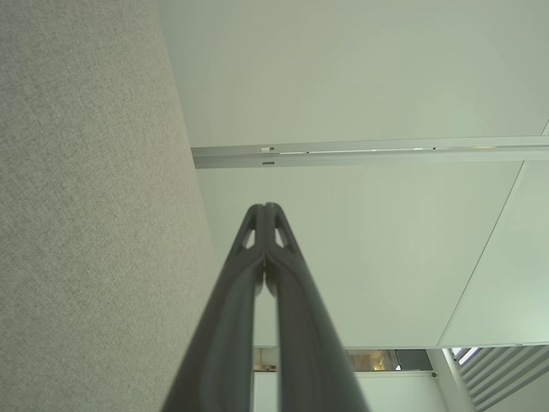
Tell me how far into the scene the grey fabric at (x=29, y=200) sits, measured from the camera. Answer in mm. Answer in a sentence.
The depth is 150 mm.
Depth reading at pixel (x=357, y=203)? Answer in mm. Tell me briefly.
Roughly 904 mm from the viewpoint.
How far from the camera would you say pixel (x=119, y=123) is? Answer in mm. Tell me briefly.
Roughly 236 mm from the viewpoint.
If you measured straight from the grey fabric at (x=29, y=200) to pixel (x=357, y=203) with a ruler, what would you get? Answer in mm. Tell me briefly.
Estimated: 855 mm.
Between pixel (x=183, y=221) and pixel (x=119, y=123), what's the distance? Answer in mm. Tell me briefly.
Close to 186 mm.
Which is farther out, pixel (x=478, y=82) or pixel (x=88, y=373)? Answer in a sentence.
Pixel (x=478, y=82) sits farther back.
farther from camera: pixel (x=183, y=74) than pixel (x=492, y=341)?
No.
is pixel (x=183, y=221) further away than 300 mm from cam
Yes.
